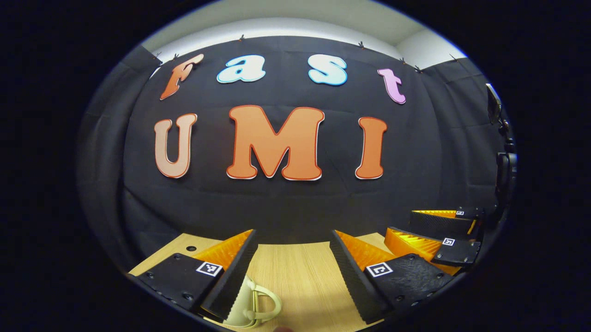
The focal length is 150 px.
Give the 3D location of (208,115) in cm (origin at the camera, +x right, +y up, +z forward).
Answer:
(-37.4, 26.3, 52.5)

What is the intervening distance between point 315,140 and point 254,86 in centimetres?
38.0

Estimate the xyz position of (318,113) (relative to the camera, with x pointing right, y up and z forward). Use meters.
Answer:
(0.100, 0.265, 0.574)

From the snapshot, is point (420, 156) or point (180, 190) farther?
point (420, 156)

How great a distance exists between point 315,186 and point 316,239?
13.38 inches

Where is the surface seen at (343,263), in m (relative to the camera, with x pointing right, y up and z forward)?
(0.038, -0.083, 0.088)

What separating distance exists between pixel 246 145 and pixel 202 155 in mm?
213

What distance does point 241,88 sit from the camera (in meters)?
0.520

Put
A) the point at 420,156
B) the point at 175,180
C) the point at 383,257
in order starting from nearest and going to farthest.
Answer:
the point at 383,257
the point at 175,180
the point at 420,156

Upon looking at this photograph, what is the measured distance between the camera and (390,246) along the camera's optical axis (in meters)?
0.099

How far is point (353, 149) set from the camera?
62.7 centimetres

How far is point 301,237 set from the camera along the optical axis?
67.9cm

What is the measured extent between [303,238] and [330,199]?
275 mm

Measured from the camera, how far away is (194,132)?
53.0 centimetres

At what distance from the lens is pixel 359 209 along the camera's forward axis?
688 mm

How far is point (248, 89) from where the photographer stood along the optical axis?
52.6 cm

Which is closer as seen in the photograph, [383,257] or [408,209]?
[383,257]

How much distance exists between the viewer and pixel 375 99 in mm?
613

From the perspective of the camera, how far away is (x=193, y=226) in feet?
1.997

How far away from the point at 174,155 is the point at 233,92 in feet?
1.405

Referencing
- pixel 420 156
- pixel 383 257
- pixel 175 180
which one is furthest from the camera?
pixel 420 156

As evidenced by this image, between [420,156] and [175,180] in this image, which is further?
[420,156]

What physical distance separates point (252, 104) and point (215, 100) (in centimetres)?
18.0
